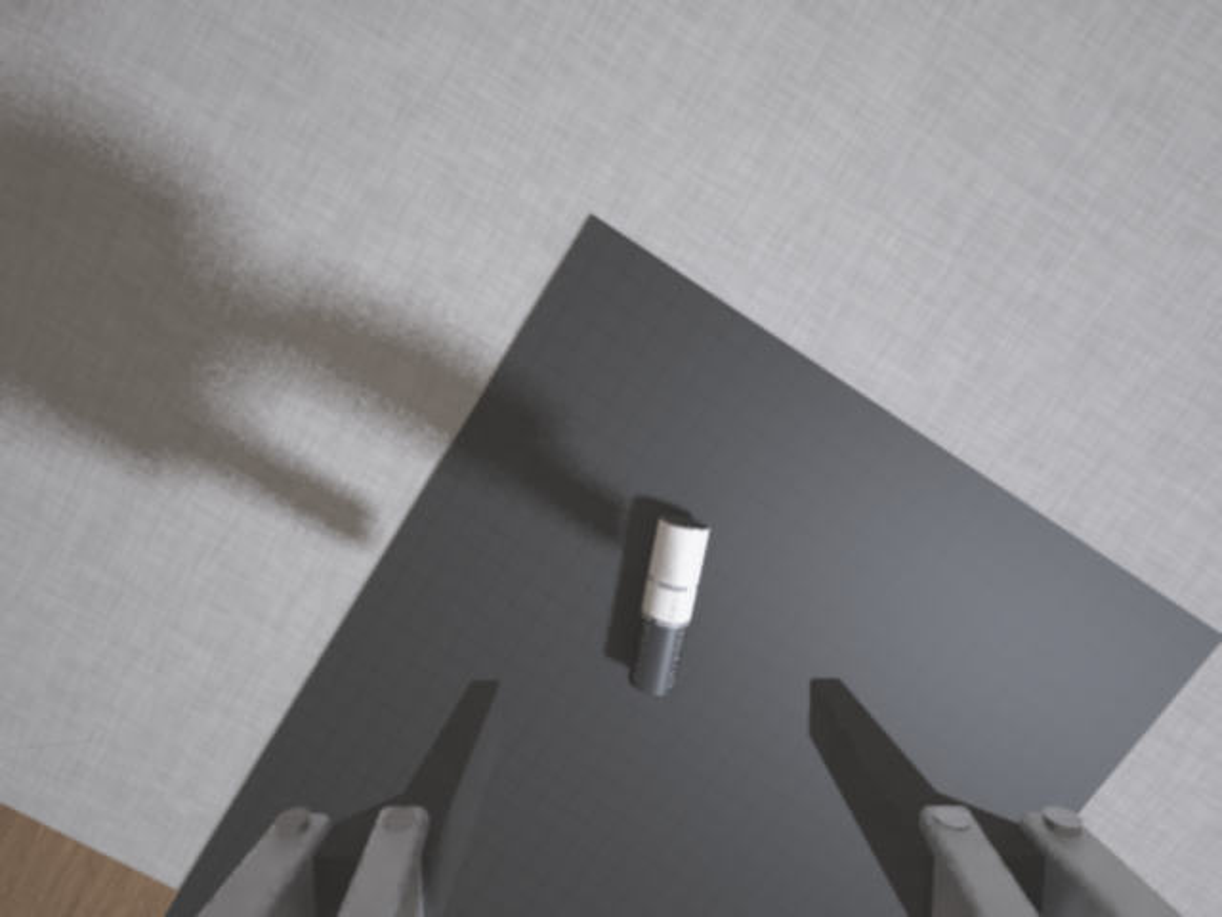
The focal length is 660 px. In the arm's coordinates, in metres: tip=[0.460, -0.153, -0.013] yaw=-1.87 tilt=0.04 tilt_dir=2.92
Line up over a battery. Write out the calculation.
Battery: pixel (667, 604)
Spot straight below the gripper: (645, 623)
Error right in the picture ≈ 0.006 m
Error up in the picture ≈ 0.006 m
Picture right, in the arm's axes = (cos(yaw), sin(yaw)) = (cos(-1.87), sin(-1.87)) = (-0.295, -0.956)
Picture up, in the arm's axes = (-sin(yaw), cos(yaw)) = (0.956, -0.295)
Move = error right × picture right + error up × picture up = 0.006 × (-0.295, -0.956) + 0.006 × (0.956, -0.295) = (0.004, -0.008) m
New position = tip + move = (0.460, -0.153) + (0.004, -0.008) = (0.464, -0.161) m
Distance to move = √(0.004² + (-0.008)²) = 0.009 m
Already lined up (within 0.02 m)? 0.009 < 0.02, so yes
